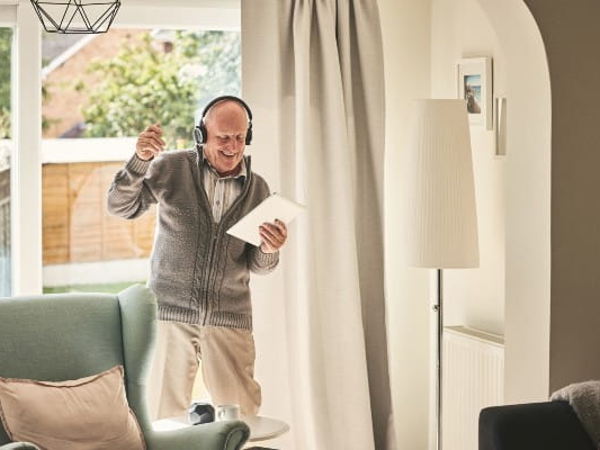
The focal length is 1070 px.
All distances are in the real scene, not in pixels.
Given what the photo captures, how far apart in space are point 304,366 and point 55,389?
1.36m

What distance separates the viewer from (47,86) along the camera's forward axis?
4466 millimetres

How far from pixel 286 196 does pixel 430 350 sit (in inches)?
41.6

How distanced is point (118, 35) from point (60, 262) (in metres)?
1.00

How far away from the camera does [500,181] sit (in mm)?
4471

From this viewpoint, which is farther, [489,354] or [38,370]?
[489,354]

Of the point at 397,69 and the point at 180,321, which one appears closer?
the point at 180,321

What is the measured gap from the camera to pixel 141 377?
3.69 m

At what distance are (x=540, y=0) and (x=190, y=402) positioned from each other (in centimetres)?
194

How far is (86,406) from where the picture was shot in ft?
11.2

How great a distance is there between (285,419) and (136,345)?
1.09 m

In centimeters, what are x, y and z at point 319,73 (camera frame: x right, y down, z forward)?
(8, -65, 455)

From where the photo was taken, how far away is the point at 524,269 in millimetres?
3846

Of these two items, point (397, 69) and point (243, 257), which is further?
point (397, 69)

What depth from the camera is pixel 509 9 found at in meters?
3.70

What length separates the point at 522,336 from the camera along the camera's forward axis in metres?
3.85

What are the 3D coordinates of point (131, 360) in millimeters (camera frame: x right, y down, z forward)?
(-584, 469, 3693)

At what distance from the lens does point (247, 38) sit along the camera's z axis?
4429mm

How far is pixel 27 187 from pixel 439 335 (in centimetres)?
181

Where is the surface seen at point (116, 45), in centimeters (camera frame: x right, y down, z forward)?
(-78, -77, 457)

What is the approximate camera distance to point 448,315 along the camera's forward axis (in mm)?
4840
